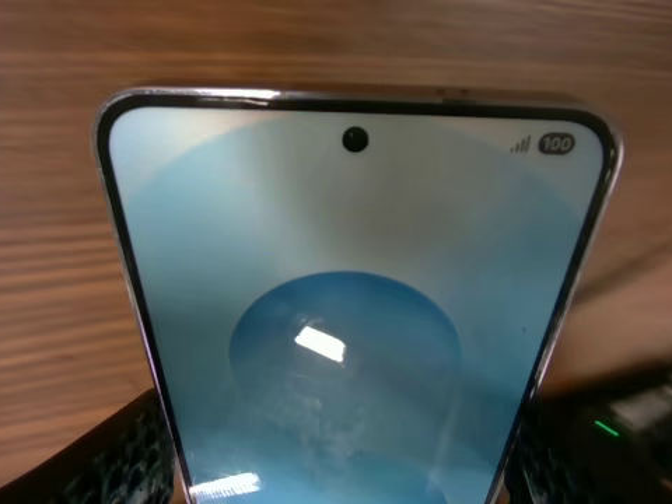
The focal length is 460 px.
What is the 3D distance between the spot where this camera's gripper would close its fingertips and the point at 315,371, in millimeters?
18

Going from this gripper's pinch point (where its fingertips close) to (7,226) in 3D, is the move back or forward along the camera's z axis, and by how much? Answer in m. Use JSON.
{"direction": "forward", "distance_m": 0.021}

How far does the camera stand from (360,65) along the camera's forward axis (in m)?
0.119

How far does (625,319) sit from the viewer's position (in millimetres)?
329

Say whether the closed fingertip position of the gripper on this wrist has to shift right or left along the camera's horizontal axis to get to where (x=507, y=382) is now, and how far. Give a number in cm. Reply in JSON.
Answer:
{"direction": "right", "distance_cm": 3.1}

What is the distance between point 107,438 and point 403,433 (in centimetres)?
5.3

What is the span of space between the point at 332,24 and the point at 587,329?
11.63 inches

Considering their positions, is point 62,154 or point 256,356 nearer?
point 256,356

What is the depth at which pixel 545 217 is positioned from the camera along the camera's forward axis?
0.068 meters

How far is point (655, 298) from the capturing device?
32.1 centimetres

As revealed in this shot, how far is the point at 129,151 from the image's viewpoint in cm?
6.4

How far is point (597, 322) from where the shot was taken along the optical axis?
314mm

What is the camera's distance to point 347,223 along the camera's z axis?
0.070m

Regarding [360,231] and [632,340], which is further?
[632,340]

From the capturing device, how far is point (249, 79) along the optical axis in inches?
4.40

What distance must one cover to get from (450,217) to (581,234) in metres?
0.021

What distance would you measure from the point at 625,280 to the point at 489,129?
0.884 feet

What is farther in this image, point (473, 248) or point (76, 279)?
point (76, 279)

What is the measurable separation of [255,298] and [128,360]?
11.9 centimetres

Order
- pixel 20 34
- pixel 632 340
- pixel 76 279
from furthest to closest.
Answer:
pixel 632 340 > pixel 76 279 > pixel 20 34

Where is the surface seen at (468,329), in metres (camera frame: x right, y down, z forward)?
(0.023, 0.013, 0.078)

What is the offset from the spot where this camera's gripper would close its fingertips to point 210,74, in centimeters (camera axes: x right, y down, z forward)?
(-3.0, -7.6, 1.3)

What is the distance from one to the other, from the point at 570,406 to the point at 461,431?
0.335m

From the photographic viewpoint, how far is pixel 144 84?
10.4cm

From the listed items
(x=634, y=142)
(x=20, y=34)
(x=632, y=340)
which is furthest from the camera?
(x=632, y=340)

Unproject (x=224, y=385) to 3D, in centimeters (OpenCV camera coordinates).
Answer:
(-2.0, 2.5, 8.3)

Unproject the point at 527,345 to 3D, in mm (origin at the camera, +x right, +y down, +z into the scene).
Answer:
(34, 16, 79)
